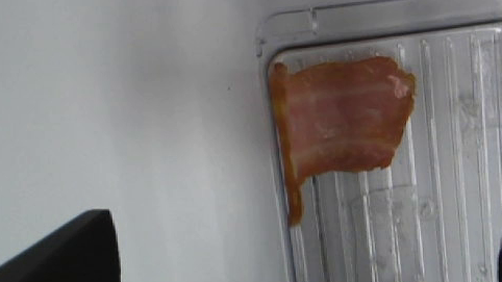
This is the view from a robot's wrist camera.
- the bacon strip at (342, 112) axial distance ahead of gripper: 0.108 m
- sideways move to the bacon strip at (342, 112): right: 0.016 m
